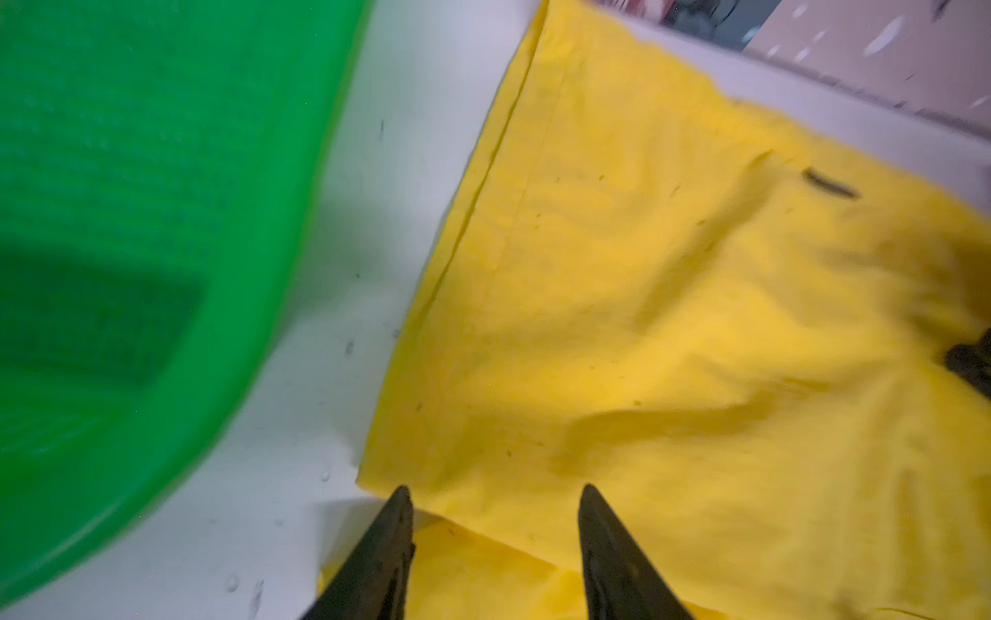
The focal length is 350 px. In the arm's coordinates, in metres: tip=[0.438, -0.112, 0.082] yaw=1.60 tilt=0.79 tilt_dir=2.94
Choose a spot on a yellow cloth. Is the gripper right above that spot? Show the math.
Yellow cloth: pixel (683, 328)
Where the gripper would land: (456, 470)
Offset right in the image ≈ 0.124 m
Offset up in the image ≈ 0.065 m
Image right, in the arm's axes = (cos(yaw), sin(yaw)) = (cos(1.60), sin(1.60)) = (-0.029, 1.000)
Image up, in the arm's axes = (-sin(yaw), cos(yaw)) = (-1.000, -0.029)
Move = offset right · image right + offset up · image up = 0.124 · (-0.029, 1.000) + 0.065 · (-1.000, -0.029) = (-0.069, 0.122) m
New position = tip + move = (0.438, -0.112) + (-0.069, 0.122) = (0.369, 0.010) m
Length of the move = √((-0.069)² + 0.122²) = 0.140 m
Lined up (within 0.02 m)? 0.140 ≥ 0.02, so no
